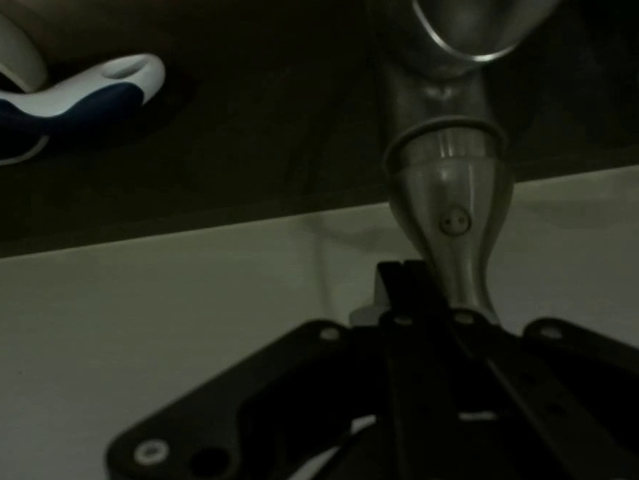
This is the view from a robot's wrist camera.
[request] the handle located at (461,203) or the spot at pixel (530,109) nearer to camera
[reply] The handle located at (461,203).
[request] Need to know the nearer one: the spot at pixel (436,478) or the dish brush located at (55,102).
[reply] The spot at pixel (436,478).
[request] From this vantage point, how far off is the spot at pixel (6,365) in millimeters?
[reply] Approximately 342 mm.
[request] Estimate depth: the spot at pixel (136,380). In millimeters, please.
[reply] Approximately 320 mm.
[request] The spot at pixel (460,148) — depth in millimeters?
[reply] Approximately 198 mm.
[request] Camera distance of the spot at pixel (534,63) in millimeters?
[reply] Approximately 322 mm.
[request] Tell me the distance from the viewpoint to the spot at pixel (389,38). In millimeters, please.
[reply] Approximately 205 mm.
